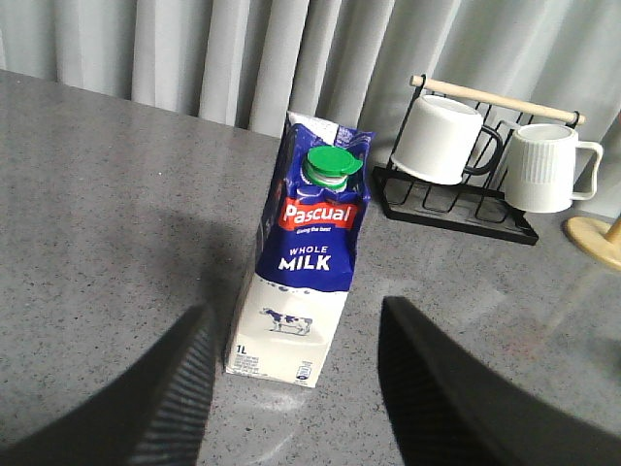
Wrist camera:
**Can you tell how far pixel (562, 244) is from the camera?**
711 millimeters

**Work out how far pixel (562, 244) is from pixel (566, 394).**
316 millimeters

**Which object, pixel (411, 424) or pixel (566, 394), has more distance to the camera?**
pixel (566, 394)

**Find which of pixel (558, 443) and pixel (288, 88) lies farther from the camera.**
pixel (288, 88)

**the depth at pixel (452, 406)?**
74 millimeters

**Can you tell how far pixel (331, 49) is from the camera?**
747 millimeters

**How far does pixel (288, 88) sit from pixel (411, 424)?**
709 millimeters

